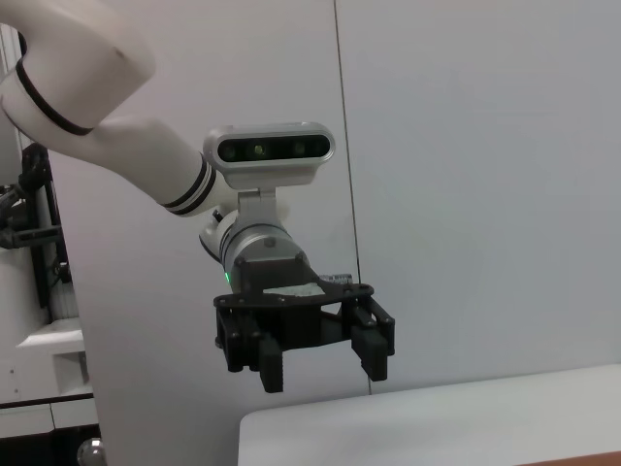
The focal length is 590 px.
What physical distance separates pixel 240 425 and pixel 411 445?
259mm

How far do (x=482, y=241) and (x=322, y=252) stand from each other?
22.7 cm

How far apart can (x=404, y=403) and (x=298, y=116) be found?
417 millimetres

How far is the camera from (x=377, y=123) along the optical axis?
79.1 centimetres

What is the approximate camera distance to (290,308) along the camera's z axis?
418 millimetres

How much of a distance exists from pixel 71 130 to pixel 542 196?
62.6 centimetres

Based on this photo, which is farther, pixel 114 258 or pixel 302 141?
pixel 114 258

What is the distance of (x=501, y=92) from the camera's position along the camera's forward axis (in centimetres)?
79.2

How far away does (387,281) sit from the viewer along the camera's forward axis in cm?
83.2

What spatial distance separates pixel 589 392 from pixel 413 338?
9.40 inches

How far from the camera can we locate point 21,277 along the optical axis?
110.2 centimetres

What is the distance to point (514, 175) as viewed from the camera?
816mm

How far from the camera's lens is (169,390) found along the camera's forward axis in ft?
2.72

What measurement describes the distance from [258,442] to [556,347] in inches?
17.82

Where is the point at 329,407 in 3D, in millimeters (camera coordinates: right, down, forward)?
(17, 241, 822)

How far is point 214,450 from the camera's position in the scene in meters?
0.85

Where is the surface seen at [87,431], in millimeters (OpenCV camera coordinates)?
(-445, 383, 1153)

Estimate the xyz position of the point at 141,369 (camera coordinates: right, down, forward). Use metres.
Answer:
(-0.244, 0.187, 0.819)

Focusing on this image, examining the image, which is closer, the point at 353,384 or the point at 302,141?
the point at 302,141

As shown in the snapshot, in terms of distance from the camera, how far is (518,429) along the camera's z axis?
0.72 m

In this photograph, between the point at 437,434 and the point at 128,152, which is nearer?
the point at 128,152
